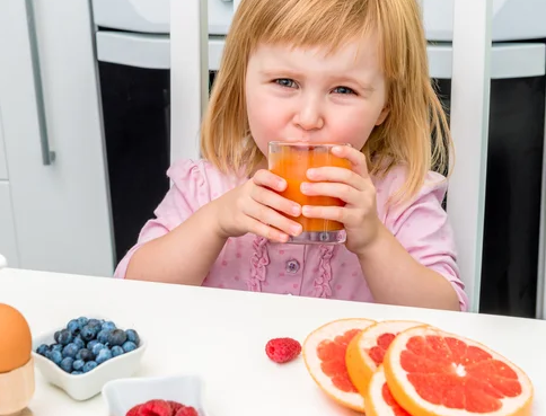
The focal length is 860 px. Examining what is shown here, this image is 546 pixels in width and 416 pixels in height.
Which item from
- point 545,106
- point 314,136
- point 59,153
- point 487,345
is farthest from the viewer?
point 59,153

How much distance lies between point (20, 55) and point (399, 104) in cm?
111

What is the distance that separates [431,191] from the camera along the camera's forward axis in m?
1.20

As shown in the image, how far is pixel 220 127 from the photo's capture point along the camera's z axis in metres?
1.26

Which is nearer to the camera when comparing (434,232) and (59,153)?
(434,232)

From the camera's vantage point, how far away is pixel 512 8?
1.62 meters

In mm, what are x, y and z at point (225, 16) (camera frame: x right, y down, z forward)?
(-99, -396, 1775)

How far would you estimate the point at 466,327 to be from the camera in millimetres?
832

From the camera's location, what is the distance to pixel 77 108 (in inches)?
77.6

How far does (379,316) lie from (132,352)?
0.26 m

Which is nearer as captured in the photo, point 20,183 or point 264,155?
point 264,155

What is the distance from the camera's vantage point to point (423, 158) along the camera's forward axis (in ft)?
3.97

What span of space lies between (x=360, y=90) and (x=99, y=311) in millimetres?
423

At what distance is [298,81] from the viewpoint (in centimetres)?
106

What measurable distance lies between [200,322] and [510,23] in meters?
1.05

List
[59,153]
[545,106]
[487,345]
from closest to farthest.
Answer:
[487,345] < [545,106] < [59,153]

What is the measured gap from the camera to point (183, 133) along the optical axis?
1.27 m

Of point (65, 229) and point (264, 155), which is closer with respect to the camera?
point (264, 155)

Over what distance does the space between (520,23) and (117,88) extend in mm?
869

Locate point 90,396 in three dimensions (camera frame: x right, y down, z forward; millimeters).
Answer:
(-151, 156, 720)

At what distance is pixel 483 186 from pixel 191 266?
415 mm

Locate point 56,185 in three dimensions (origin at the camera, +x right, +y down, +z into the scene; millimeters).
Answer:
(-514, -54, 2063)

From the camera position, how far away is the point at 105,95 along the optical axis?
1941 millimetres
